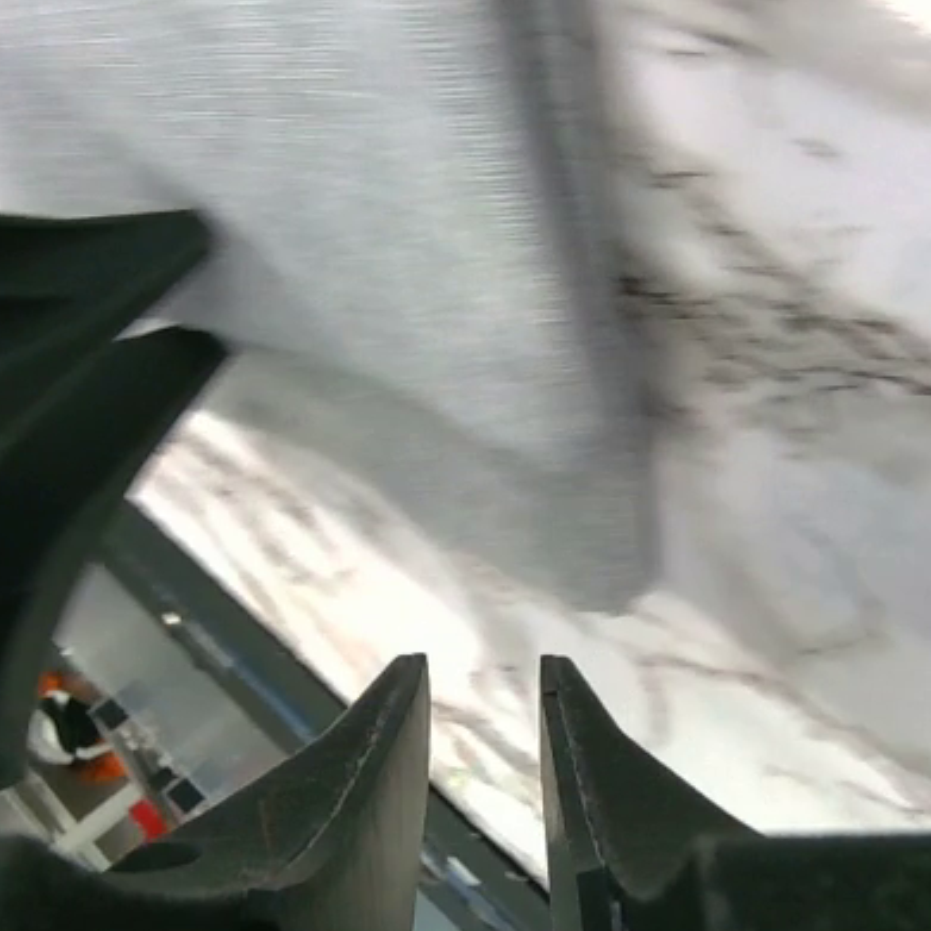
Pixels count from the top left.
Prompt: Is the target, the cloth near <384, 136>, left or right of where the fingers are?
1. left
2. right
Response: 1

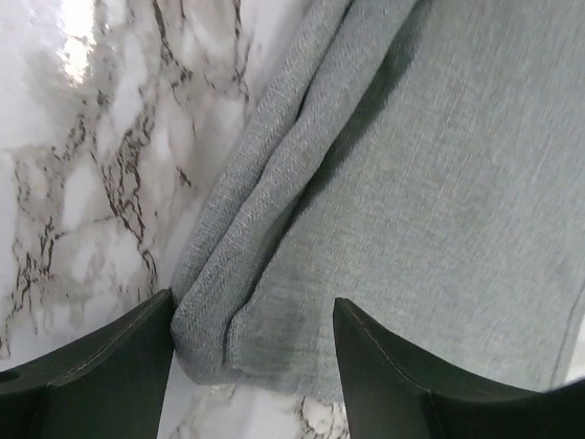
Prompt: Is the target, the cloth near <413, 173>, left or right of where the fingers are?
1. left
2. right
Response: 2

